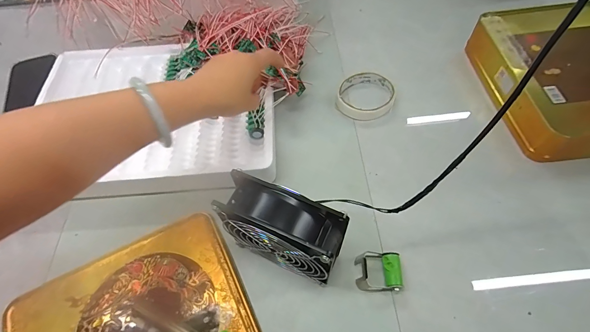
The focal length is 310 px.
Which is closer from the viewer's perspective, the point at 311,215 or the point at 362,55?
the point at 311,215

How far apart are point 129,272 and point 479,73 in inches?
21.97

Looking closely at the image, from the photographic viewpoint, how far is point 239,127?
447 mm

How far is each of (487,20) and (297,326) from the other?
0.52 m

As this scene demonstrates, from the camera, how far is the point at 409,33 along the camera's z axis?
0.55m

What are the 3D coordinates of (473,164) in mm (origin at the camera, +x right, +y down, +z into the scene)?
(238, -2, 408)

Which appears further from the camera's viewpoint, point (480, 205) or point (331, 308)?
point (480, 205)

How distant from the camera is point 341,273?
347 millimetres

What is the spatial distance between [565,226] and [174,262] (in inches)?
18.05

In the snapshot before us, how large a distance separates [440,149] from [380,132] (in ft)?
0.28

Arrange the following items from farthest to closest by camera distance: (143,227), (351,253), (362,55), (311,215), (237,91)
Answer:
1. (362,55)
2. (143,227)
3. (351,253)
4. (237,91)
5. (311,215)

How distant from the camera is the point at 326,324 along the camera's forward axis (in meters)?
0.32

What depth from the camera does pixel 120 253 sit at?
361mm

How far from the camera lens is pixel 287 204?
0.29m

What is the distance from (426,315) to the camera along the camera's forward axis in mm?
321

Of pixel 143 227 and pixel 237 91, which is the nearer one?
pixel 237 91

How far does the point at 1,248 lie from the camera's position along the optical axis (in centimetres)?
38.4

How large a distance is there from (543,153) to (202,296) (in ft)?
1.51

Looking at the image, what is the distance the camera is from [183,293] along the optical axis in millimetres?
332

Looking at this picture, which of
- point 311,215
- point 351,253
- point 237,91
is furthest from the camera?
point 351,253

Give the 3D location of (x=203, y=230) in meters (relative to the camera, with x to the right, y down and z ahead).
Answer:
(-0.110, 0.077, 0.368)

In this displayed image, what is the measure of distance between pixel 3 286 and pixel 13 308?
0.158ft

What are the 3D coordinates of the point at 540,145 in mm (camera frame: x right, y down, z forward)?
(318, -27, 397)
